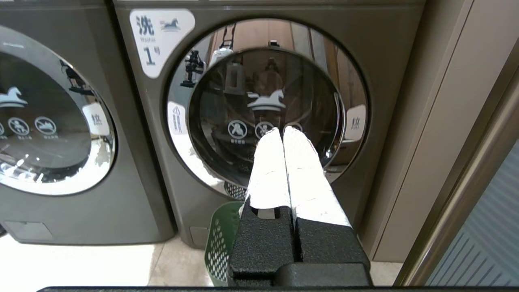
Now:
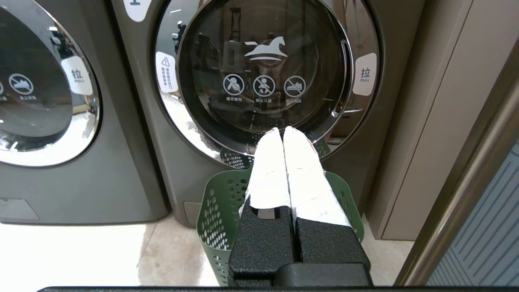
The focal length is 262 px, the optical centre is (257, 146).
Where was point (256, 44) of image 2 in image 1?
[258, 97]
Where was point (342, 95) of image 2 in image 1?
[335, 138]
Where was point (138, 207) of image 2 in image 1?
[147, 229]
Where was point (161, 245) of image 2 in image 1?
[168, 265]
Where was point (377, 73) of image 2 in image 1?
[366, 122]
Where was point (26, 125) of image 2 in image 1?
[48, 159]
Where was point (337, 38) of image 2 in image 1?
[330, 91]
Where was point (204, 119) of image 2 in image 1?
[210, 157]
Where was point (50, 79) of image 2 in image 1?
[71, 121]
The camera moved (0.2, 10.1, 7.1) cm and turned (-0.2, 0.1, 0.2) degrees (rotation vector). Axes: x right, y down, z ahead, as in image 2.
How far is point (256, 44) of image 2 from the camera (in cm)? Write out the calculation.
Match in image 1: (258, 97)
Lens distortion: small
Without the rotation = (258, 97) rotated by (0.2, -0.1, -0.2) degrees = (257, 96)
Parallax in y = 96 - 44 = 52 px
Pixels from centre = 96 - 146 = -50 px
Depth = (focal length * move down - pixels from centre * move ahead) / parallax = (262 * 10.1 - (-50) * 7.1) / 52 = (2646.2 - (-355)) / 52 = 3001.2 / 52 = 57.7 cm
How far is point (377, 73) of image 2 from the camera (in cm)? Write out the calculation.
Match in image 1: (366, 122)
Lens distortion: small
Without the rotation = (366, 122) rotated by (0.2, -0.1, -0.2) degrees = (365, 121)
Parallax in y = 121 - 73 = 48 px
Pixels from centre = 121 - 146 = -25 px
Depth = (focal length * move down - pixels from centre * move ahead) / parallax = (262 * 10.1 - (-25) * 7.1) / 48 = (2646.2 - (-177.5)) / 48 = 2823.7 / 48 = 58.8 cm
